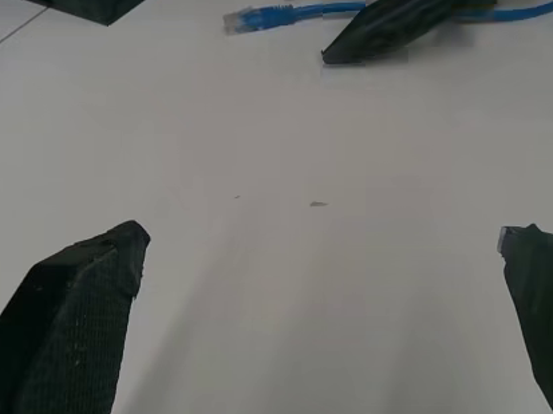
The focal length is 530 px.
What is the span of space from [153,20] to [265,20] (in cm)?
7.2

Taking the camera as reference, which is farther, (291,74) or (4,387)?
(291,74)

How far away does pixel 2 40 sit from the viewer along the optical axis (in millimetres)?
321

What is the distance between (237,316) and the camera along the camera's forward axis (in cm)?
18.4

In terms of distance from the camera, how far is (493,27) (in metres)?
0.282

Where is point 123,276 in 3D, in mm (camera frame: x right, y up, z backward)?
(-27, -12, -93)

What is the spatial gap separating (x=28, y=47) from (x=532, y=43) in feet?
0.927

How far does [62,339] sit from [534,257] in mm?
74

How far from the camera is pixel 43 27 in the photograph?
0.325m

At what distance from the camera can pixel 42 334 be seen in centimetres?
6.5

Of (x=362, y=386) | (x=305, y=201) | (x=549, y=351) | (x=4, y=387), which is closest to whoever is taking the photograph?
(x=4, y=387)

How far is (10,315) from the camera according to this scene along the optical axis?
6.8cm

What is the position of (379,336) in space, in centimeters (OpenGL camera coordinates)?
(3.3, -4.2, -17.1)

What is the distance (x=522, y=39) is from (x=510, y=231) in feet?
0.706

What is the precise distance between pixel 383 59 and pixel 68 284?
233 mm

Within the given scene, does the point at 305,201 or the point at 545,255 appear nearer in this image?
the point at 545,255

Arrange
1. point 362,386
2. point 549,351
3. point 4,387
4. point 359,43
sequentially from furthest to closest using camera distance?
point 359,43 > point 362,386 > point 549,351 > point 4,387

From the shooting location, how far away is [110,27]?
0.319 m

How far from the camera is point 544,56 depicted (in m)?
0.263

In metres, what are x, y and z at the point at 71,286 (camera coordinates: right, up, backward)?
(-0.028, -0.011, -0.073)

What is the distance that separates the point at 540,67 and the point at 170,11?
0.700 feet

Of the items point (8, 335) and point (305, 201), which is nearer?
point (8, 335)

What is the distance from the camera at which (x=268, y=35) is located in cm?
29.7
